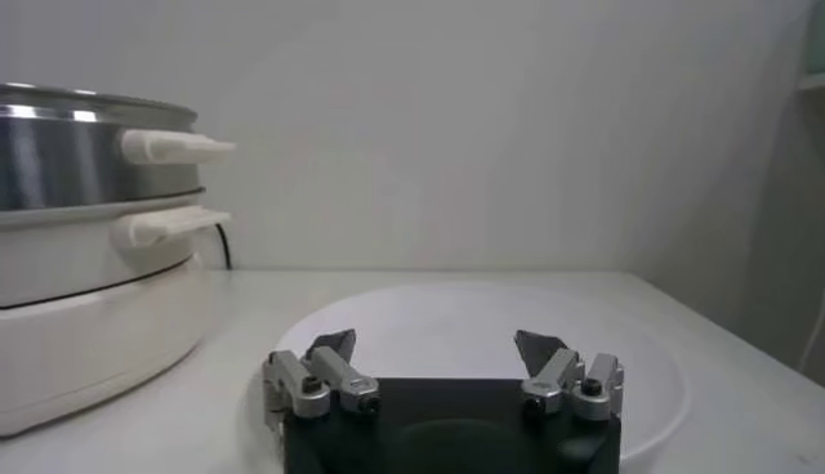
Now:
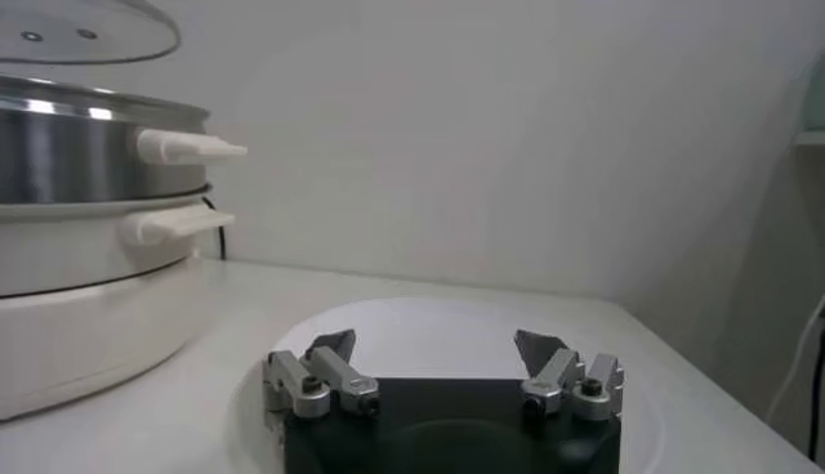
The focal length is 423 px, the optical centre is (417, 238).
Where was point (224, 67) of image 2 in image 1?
[212, 76]
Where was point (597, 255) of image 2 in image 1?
[605, 228]
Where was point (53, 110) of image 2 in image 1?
[35, 114]
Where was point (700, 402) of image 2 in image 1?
[726, 360]
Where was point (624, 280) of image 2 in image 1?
[635, 250]
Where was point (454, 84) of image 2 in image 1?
[442, 68]
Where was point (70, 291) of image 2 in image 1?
[68, 298]
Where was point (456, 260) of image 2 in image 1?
[463, 247]
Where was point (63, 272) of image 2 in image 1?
[60, 279]
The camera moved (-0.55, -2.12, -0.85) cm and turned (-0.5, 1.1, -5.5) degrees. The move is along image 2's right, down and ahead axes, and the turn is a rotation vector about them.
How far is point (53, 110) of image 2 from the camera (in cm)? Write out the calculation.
In image 1: (35, 114)
Lens distortion: small
Without the rotation = (35, 114) rotated by (0.5, -1.1, 5.5) degrees = (33, 71)
Shift in y = 71 - 110 = -39 px
Pixels from centre = 71 - 238 = -167 px
Depth = (focal length * move down - pixels from centre * move ahead) / shift = (423 * (-2.12) - (-167) * (-0.85)) / (-39) = (-896.76 - 141.95) / (-39) = -1038.71 / (-39) = 26.6 cm
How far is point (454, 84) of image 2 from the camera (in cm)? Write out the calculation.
In image 1: (442, 68)
Lens distortion: small
Without the rotation = (442, 68) rotated by (0.5, -1.1, 5.5) degrees = (450, 67)
Shift in y = 67 - 84 = -17 px
Pixels from centre = 67 - 238 = -171 px
Depth = (focal length * move down - pixels from centre * move ahead) / shift = (423 * (-2.12) - (-171) * (-0.85)) / (-17) = (-896.76 - 145.35) / (-17) = -1042.11 / (-17) = 61.3 cm
